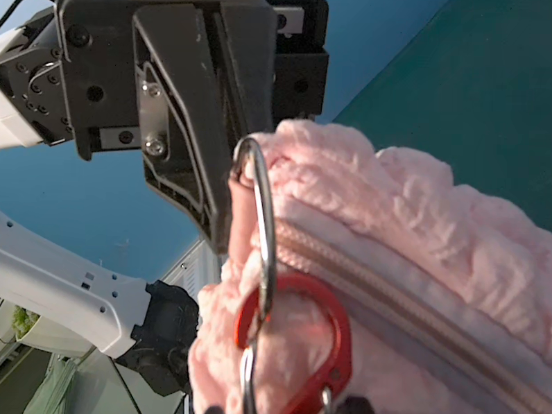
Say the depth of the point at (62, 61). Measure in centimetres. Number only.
16.0
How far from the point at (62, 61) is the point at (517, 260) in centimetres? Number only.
15.2
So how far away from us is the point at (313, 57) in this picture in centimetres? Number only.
18.2
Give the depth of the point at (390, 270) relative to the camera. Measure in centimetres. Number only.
10.2
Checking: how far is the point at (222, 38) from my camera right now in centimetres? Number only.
14.7
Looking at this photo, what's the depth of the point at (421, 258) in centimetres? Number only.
10.5
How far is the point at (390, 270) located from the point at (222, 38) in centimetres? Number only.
8.8
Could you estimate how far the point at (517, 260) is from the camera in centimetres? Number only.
10.8
